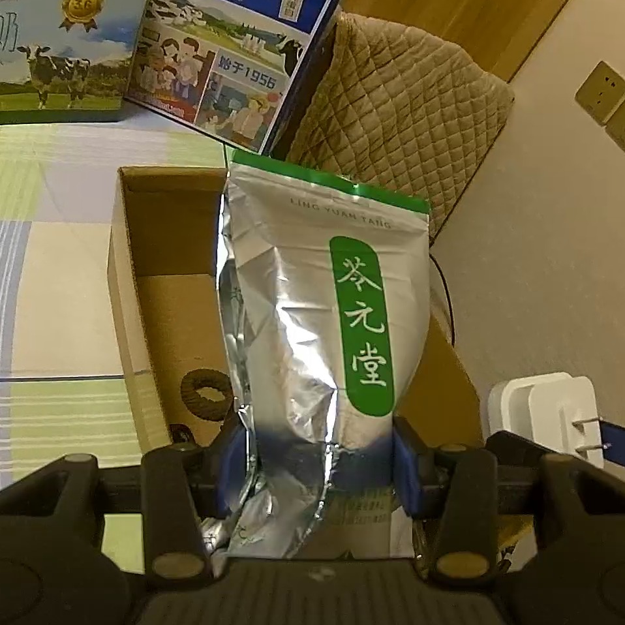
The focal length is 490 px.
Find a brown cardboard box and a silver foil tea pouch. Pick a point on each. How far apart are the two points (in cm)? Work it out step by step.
Brown cardboard box: at (165, 216), depth ≈ 38.2 cm
Silver foil tea pouch: at (321, 258), depth ≈ 15.1 cm
Gap in the image plane ≈ 14.3 cm
Depth gap = 38.2 − 15.1 = 23.1 cm
Straight-line distance = √(gap in the image plane² + depth gap²) = √(14.3² + 23.1²) = 27.2 cm
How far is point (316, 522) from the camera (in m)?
0.125
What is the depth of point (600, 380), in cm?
70.6
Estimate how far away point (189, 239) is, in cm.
41.7
